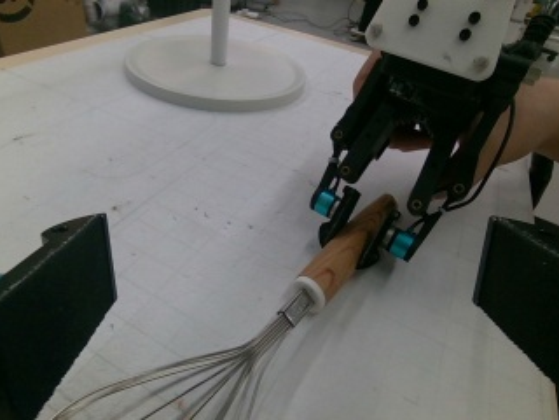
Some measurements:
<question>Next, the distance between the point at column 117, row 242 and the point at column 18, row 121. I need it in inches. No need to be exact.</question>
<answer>Around 7 inches</answer>
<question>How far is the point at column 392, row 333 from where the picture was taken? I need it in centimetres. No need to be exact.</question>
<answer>Around 20 centimetres</answer>
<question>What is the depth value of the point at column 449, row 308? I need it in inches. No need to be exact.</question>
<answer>Around 9 inches</answer>
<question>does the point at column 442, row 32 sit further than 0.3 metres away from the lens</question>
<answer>No</answer>
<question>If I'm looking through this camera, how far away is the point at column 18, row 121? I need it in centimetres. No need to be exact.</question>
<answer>Around 30 centimetres</answer>
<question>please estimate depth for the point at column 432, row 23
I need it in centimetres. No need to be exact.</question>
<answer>Around 17 centimetres</answer>
